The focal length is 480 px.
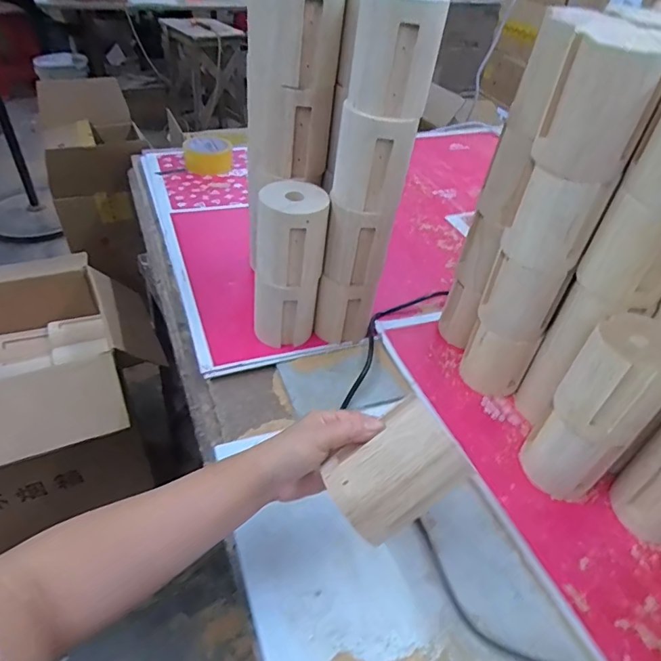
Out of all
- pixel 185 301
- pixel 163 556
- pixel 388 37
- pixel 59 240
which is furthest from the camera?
pixel 59 240

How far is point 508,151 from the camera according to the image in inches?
19.78

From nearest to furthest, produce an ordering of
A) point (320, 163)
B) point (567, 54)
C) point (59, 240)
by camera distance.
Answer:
point (567, 54)
point (320, 163)
point (59, 240)

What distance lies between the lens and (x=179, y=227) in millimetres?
848

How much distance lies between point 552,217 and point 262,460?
0.336 meters

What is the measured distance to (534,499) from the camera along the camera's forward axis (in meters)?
0.508

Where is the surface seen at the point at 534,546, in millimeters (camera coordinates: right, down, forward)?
(201, 212, 470)

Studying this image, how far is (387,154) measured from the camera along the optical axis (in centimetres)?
49.4

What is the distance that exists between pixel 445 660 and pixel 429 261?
1.962 feet

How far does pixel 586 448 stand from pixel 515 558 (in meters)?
0.126

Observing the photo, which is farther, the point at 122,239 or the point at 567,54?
the point at 122,239

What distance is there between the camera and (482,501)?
0.494 m

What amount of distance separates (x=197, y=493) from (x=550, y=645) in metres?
0.322

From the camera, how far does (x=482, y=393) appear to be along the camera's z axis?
0.609m

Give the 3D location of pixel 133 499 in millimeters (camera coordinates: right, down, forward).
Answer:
(-150, 129, 364)

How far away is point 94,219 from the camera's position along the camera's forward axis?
1178 millimetres

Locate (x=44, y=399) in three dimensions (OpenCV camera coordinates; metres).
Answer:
(-0.426, 0.102, 0.711)

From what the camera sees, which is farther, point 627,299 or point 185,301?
point 185,301

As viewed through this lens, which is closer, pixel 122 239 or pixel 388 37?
pixel 388 37

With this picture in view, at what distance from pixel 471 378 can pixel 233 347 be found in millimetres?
306

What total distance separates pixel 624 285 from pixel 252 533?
0.423 meters

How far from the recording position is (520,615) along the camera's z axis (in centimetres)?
42.1

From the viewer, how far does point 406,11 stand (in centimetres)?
41.8
